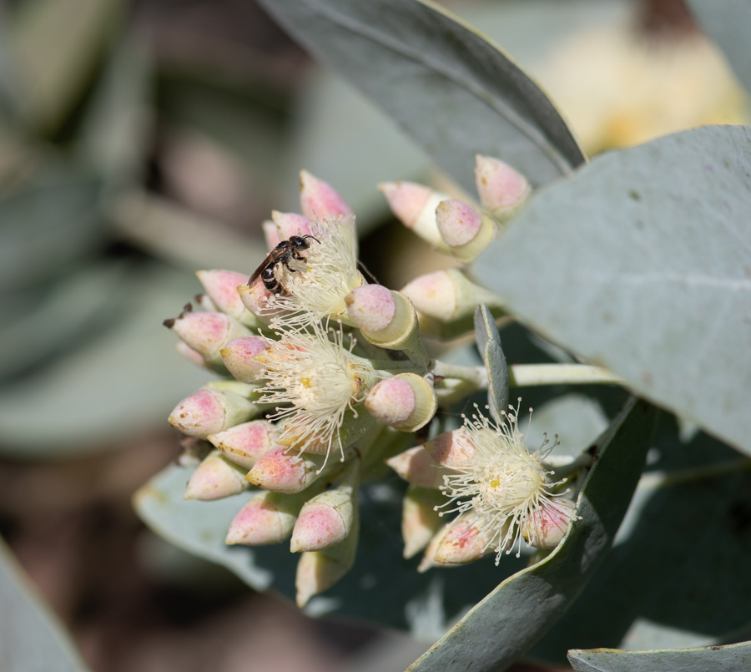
(1) teleop here, will the cluster of flower buds @ (348, 387) fit between the pads at 6.7 cm open? Reply YES or NO.
Solution: YES
(2) What would you say the width of the open blossom @ (505, 484) is in cm?
Solution: 1.5 cm
(3) In the real world, how wide is the pointed bud cap @ (447, 295) in cm?
Solution: 0.6 cm
(4) Along its longest axis, how long is the pointed bud cap @ (447, 295) in cm?
Solution: 1.1 cm
